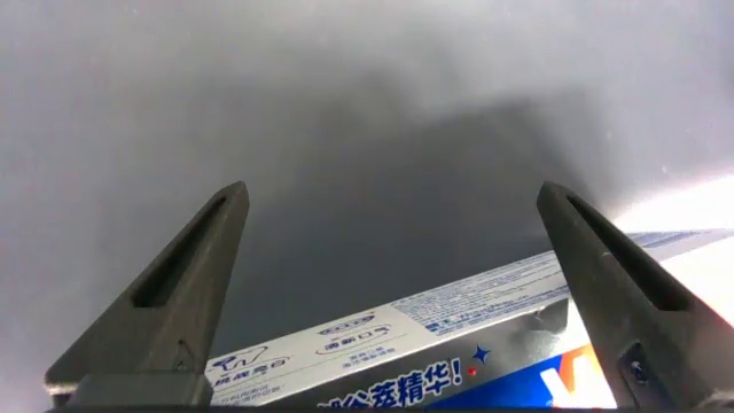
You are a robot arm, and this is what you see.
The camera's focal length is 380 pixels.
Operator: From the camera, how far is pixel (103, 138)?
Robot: 16.5 centimetres
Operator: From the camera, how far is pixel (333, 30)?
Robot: 18.3 centimetres
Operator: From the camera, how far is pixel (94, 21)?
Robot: 16.5 centimetres
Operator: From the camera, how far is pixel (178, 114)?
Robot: 17.1 centimetres
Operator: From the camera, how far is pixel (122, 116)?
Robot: 16.7 centimetres
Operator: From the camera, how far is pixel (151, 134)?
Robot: 16.9 centimetres
